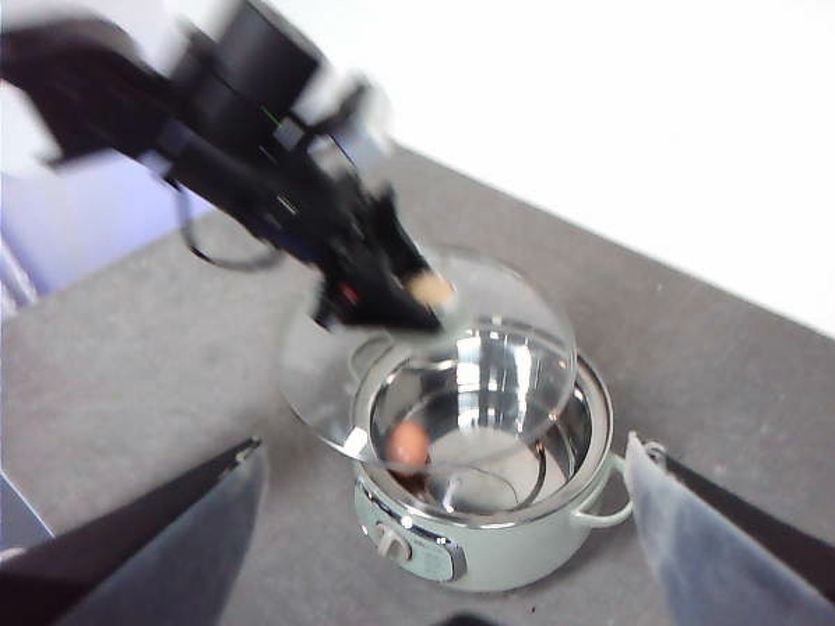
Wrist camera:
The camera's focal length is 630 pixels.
the pot seen at [490, 544] height off gripper centerline, wrist view (centimetres): 26.7 down
fingers to the pot seen at [490, 544] forward along the approach axis (centimetres): 29.2
